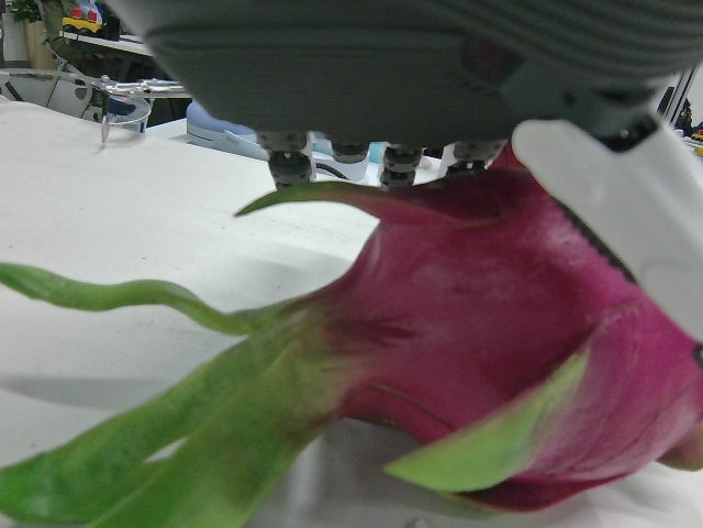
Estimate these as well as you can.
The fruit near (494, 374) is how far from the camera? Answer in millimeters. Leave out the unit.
125

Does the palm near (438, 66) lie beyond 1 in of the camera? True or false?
True.

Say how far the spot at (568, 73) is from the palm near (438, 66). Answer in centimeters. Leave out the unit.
1.9

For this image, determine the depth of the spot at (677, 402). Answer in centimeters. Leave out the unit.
13.3

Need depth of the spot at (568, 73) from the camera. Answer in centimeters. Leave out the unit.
7.0

